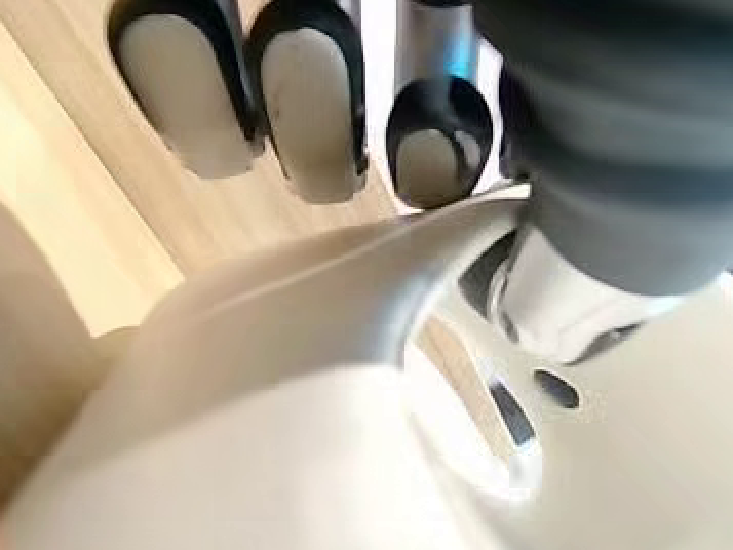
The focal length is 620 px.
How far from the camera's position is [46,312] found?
0.117 meters

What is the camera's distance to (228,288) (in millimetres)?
130

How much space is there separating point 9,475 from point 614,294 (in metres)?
0.096

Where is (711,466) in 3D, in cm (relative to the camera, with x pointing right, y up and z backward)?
(7.4, -4.1, -13.6)

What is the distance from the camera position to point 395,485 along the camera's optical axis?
0.096 meters

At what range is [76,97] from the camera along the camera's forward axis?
13.2 centimetres

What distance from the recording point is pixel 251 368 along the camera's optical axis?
10.7cm

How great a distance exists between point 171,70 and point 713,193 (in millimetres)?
74

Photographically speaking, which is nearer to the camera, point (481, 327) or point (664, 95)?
point (664, 95)

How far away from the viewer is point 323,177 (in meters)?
0.113

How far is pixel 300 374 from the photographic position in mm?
98

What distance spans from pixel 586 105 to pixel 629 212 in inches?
0.49

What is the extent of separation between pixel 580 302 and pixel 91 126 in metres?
0.109

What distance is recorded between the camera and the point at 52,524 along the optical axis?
11.1cm

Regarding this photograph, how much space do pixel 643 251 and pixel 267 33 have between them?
60 mm

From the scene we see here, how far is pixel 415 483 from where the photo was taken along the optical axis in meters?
0.097

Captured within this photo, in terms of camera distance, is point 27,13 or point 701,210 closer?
point 701,210

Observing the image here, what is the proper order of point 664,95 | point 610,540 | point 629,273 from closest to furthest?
point 664,95 < point 629,273 < point 610,540

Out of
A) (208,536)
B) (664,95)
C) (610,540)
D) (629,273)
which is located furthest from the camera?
(610,540)

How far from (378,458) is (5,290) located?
2.86 inches

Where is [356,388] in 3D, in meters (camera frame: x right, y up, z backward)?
(-0.002, -0.016, -0.091)

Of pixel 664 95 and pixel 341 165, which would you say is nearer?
pixel 664 95

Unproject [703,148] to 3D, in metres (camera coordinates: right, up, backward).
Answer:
(0.030, 0.011, -0.054)
